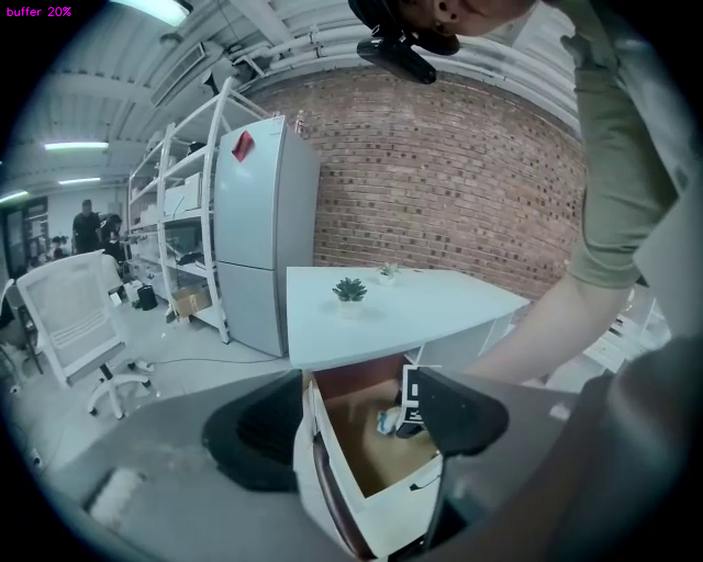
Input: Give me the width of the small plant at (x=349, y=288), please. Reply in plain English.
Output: I'd put it at 2.5 inches.
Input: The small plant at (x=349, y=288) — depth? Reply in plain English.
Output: 13.6 inches from the camera.
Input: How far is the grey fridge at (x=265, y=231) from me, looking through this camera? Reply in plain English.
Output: Maybe 30.7 inches.
